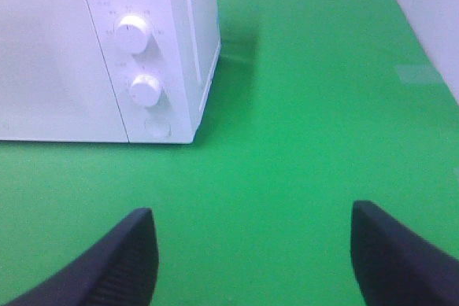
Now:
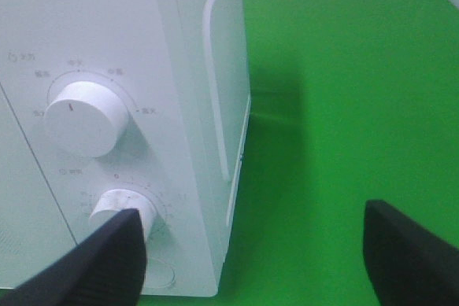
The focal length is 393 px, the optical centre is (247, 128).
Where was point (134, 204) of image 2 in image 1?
[151, 83]
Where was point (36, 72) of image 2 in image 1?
[109, 11]
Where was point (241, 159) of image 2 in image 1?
[210, 80]
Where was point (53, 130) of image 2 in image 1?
[117, 39]
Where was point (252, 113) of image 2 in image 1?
[220, 55]
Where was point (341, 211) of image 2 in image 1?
[269, 108]
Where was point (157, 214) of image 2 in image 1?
[162, 89]
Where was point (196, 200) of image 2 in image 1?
[182, 82]
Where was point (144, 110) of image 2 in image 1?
[159, 32]
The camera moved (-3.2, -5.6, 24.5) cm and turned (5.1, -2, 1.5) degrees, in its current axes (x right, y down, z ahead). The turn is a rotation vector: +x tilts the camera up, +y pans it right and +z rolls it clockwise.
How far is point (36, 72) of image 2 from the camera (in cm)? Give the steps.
In image 1: (109, 11)
Lens distortion: small
Without the rotation = (109, 11) rotated by (-5.1, 2, -1.5) degrees = (125, 53)
Parallax in x = 125 - 36 = 89 px
Pixels from centre = 125 - 247 = -122 px
Depth = (focal length * move right - pixels from centre * move ahead) / parallax = (393 * (-3.2) - (-122) * 24.5) / 89 = (-1257.6 - (-2989)) / 89 = 1731.4 / 89 = 19.5 cm
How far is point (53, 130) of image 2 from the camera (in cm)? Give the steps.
In image 1: (117, 39)
Lens distortion: small
Without the rotation = (117, 39) rotated by (-5.1, 2, -1.5) degrees = (132, 79)
Parallax in x = 132 - 53 = 79 px
Pixels from centre = 132 - 247 = -115 px
Depth = (focal length * move right - pixels from centre * move ahead) / parallax = (393 * (-3.2) - (-115) * 24.5) / 79 = (-1257.6 - (-2817.5)) / 79 = 1559.9 / 79 = 19.7 cm
